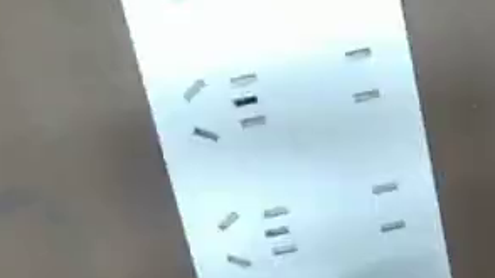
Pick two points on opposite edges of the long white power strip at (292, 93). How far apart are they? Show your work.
Actual size: about 8.1 cm
Opposite edges: (153, 120), (413, 70)
Size in the image = sqrt((413 - 153)^2 + (120 - 70)^2) = 265 px
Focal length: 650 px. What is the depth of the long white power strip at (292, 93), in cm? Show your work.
Depth = focal length * actual size / size in the image = 650 * 8.1 / 265 = 19.9 cm
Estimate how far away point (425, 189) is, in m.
0.205
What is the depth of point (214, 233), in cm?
20.7
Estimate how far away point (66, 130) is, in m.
0.221
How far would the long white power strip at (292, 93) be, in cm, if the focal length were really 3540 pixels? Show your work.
Depth = focal length * actual size / size in the image = 3540 * 8.1 / 265 = 108.2 cm
